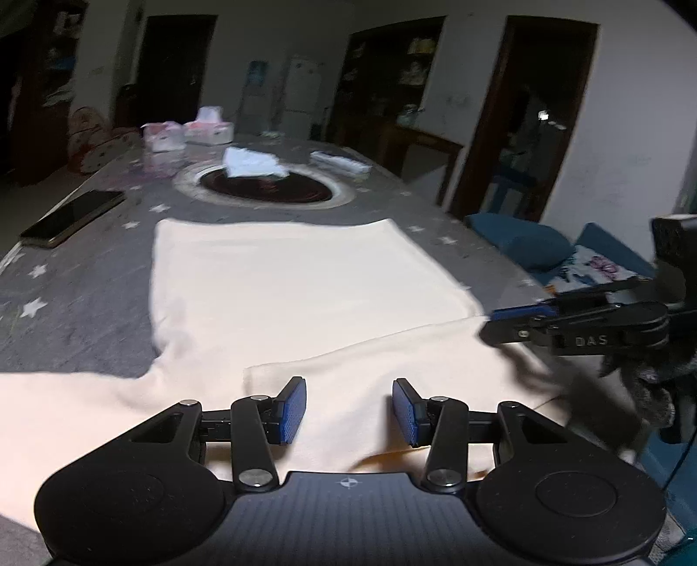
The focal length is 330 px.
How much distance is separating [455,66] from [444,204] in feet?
4.385

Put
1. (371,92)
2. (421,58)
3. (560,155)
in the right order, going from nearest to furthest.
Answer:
1. (560,155)
2. (421,58)
3. (371,92)

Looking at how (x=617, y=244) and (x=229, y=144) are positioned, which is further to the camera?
(x=617, y=244)

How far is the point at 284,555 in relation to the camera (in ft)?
0.123

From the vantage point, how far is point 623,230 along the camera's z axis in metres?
1.284

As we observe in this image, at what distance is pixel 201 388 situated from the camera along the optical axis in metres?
0.151

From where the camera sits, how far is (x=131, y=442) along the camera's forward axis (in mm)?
61

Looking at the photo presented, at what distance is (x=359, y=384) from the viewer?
0.603 feet

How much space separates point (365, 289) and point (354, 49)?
5110 mm

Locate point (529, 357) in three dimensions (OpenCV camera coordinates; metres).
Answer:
(0.152, 0.044, 0.245)

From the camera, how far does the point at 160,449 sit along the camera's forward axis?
2.40 inches

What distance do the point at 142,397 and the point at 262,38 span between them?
5.133 metres

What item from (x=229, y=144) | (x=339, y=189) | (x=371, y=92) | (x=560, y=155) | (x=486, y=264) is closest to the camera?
(x=486, y=264)

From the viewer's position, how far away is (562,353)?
0.172 meters

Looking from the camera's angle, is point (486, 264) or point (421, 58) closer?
point (486, 264)

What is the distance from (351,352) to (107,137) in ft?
12.796

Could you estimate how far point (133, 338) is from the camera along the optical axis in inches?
7.03

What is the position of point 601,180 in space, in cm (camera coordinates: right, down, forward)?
(144.5, -72.8, 134.6)

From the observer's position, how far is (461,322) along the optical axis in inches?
9.95

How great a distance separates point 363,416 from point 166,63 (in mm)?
5115

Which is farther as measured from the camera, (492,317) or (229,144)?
(229,144)

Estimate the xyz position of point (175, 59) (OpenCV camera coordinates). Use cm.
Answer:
(-243.6, -342.0, 300.6)

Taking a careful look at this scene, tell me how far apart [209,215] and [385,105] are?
384.7 cm
